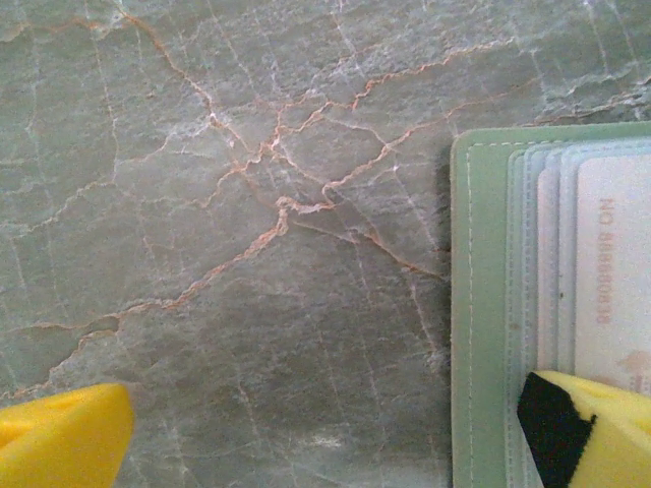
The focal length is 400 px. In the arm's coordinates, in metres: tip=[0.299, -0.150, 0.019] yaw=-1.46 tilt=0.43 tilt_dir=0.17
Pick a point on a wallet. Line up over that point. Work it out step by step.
Wallet: pixel (479, 306)
Going straight down, the gripper lands at: (327, 378)
Offset right in the image ≈ 0.037 m
Offset up in the image ≈ 0.019 m
Image right, in the arm's axes = (cos(yaw), sin(yaw)) = (cos(-1.46), sin(-1.46)) = (0.111, -0.994)
Image up, in the arm's axes = (-sin(yaw), cos(yaw)) = (0.994, 0.111)
Move = offset right * image right + offset up * image up = 0.037 * (0.111, -0.994) + 0.019 * (0.994, 0.111) = (0.023, -0.035) m
New position = tip + move = (0.299, -0.150) + (0.023, -0.035) = (0.322, -0.185) m
Length of the move = sqrt(0.023^2 + (-0.035)^2) = 0.042 m
Lined up before moving (within 0.02 m)? 0.042 >= 0.02, so no
